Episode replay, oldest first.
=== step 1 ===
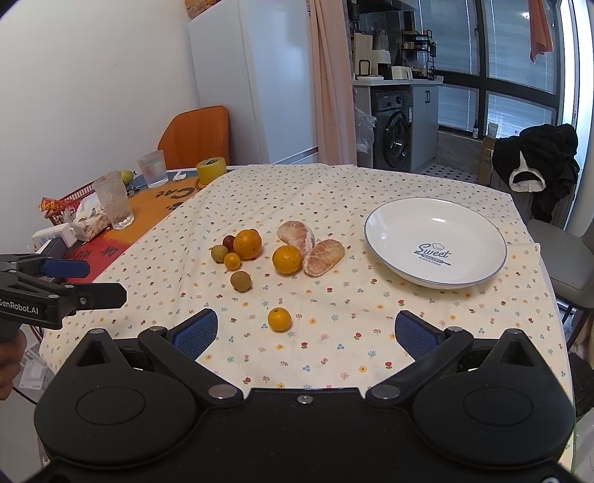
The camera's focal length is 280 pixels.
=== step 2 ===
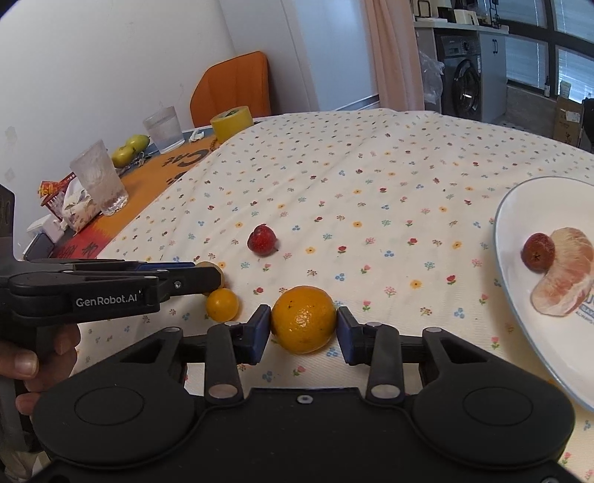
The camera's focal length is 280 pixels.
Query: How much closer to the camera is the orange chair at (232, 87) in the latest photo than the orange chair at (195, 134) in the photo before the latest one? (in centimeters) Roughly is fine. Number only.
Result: 22
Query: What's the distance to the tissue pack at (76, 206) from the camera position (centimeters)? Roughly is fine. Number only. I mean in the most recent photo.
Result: 40
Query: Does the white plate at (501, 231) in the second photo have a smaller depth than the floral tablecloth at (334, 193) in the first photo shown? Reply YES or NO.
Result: YES
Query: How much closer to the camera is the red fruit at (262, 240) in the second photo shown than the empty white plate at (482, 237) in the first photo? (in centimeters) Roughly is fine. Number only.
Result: 13
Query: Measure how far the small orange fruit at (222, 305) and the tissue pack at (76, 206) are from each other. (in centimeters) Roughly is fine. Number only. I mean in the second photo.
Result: 46
